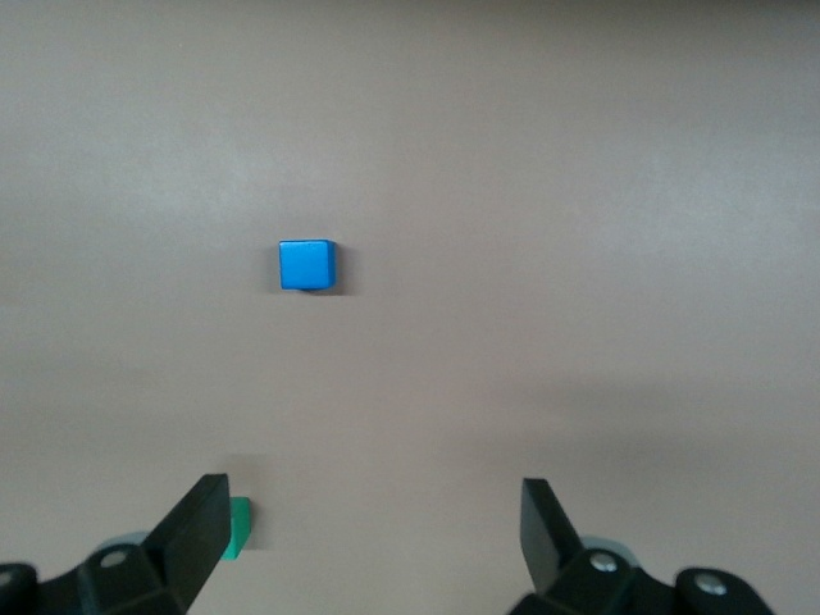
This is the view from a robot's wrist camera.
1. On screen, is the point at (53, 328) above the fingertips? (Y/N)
Y
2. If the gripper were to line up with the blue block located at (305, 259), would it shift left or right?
Left
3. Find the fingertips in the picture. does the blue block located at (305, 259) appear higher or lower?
Higher
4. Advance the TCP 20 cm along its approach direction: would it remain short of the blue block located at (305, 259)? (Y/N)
Y
